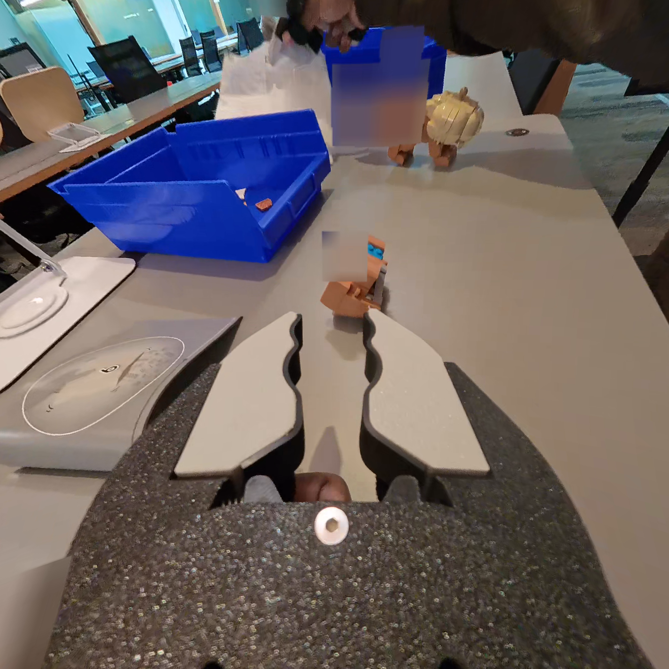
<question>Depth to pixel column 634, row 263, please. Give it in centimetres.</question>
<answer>24.6</answer>
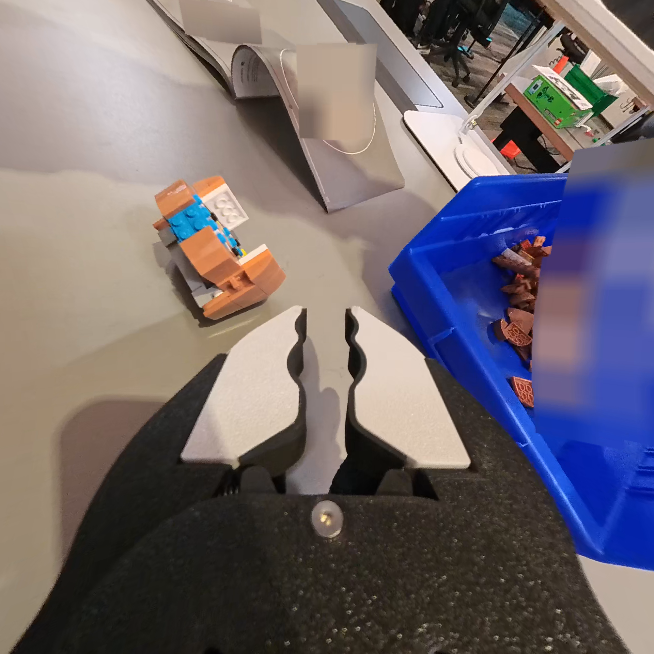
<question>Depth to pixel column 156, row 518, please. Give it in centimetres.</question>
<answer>5.3</answer>
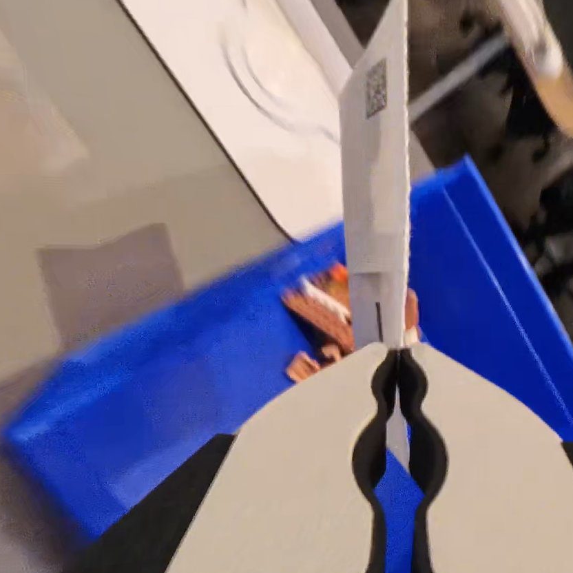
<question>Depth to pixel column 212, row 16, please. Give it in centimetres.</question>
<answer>42.6</answer>
